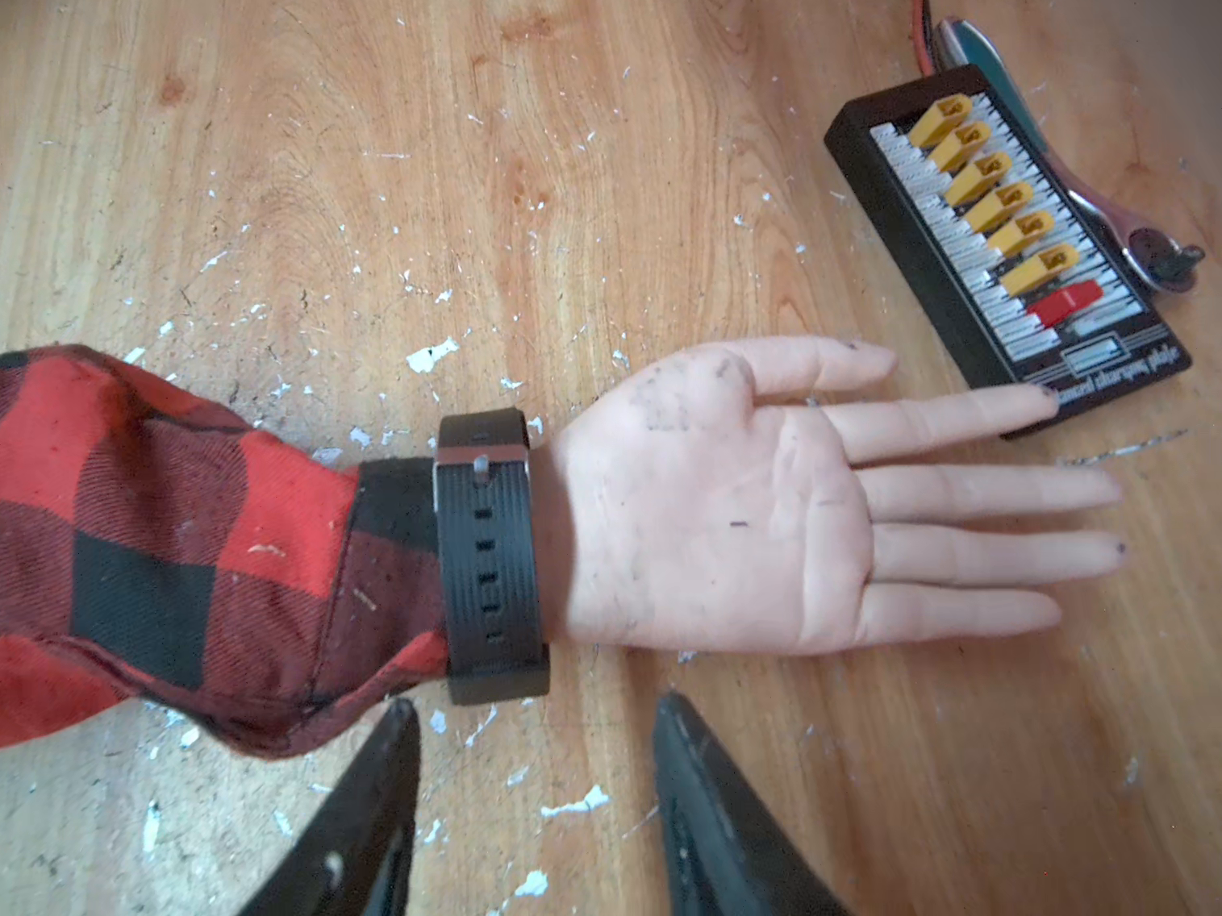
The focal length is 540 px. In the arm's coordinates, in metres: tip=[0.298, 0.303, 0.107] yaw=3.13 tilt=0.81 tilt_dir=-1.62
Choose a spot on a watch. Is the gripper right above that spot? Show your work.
Watch: pixel (499, 655)
Spot straight below the gripper: (530, 701)
Error right in the image: about -0.008 m
Error up in the image: about 0.010 m
Image right, in the arm's axes = (cos(yaw), sin(yaw)) = (cos(3.13), sin(3.13)) = (-1.000, 0.012)
Image up, in the arm's axes = (-sin(yaw), cos(yaw)) = (-0.012, -1.000)
Move = error right * image right + error up * image up = -0.008 * (-1.000, 0.012) + 0.010 * (-0.012, -1.000) = (0.008, -0.010) m
Goal = tip + move = (0.298, 0.303) + (0.008, -0.010) = (0.306, 0.293) m
Length of the move = sqrt(0.008^2 + (-0.010)^2) = 0.013 m
Lined up (within 0.02 m)? 0.013 < 0.02, so yes
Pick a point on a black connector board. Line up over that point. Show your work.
Black connector board: pixel (1102, 353)
Spot straight below the gripper: (530, 701)
Error right in the image: about 0.210 m
Error up in the image: about 0.107 m
Image right, in the arm's axes = (cos(yaw), sin(yaw)) = (cos(3.13), sin(3.13)) = (-1.000, 0.012)
Image up, in the arm's axes = (-sin(yaw), cos(yaw)) = (-0.012, -1.000)
Move = error right * image right + error up * image up = 0.210 * (-1.000, 0.012) + 0.107 * (-0.012, -1.000) = (-0.211, -0.104) m
Goal = tip + move = (0.298, 0.303) + (-0.211, -0.104) = (0.087, 0.199) m
Length of the move = sqrt((-0.211)^2 + (-0.104)^2) = 0.235 m
Already lined up (within 0.02 m)? 0.235 >= 0.02, so no
